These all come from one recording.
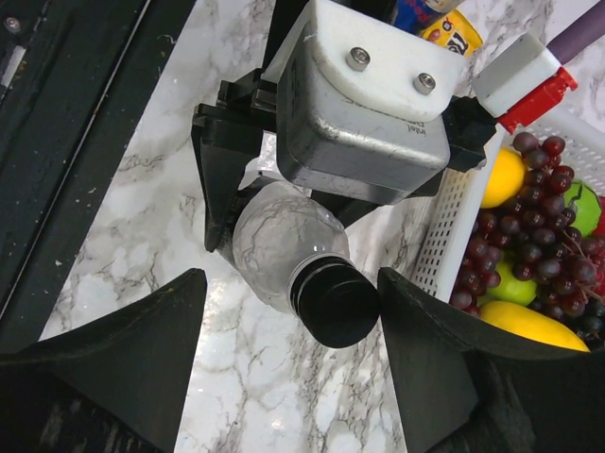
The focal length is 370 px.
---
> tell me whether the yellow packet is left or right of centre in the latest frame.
right
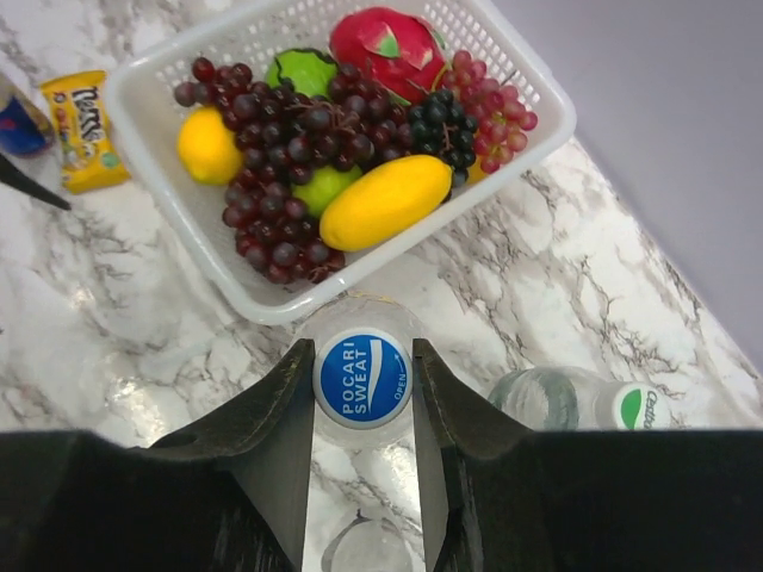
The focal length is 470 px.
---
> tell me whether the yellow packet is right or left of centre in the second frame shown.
left
